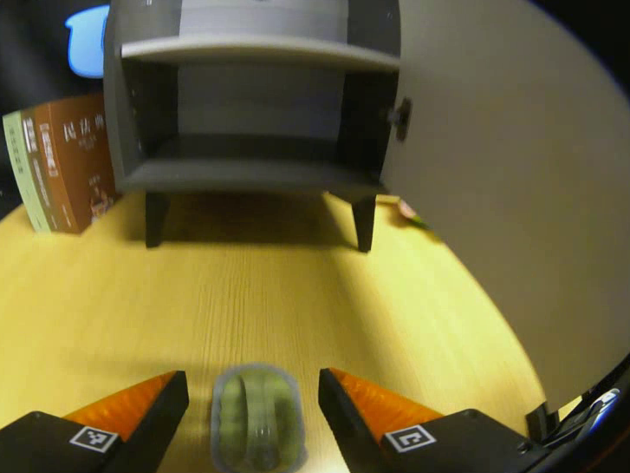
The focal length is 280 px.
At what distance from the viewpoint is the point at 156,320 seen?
0.820ft

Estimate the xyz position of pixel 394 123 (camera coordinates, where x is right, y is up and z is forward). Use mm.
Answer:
(109, 161, 320)

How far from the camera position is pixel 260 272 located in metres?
0.352

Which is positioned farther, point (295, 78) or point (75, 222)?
point (295, 78)

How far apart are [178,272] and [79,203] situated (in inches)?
9.46

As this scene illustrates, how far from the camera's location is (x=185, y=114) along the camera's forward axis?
0.481m

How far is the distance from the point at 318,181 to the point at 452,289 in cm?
27.9

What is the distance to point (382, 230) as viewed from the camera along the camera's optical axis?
506 mm

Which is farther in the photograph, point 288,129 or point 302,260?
point 288,129

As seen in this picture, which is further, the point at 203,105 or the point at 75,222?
the point at 203,105

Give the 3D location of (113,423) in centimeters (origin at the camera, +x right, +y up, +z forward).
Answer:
(-7.2, -8.4, 6.2)

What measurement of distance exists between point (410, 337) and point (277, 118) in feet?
1.665

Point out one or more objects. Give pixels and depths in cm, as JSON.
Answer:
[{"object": "grey cabinet", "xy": [254, 178], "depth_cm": 32.7}, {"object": "wooden table", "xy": [63, 312], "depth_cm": 21.3}]

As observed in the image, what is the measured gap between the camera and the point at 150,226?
13.45 inches

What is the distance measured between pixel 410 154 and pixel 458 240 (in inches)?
5.29

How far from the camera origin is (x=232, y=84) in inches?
18.45

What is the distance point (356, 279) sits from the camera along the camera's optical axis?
14.82 inches

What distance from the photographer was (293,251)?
0.406 metres
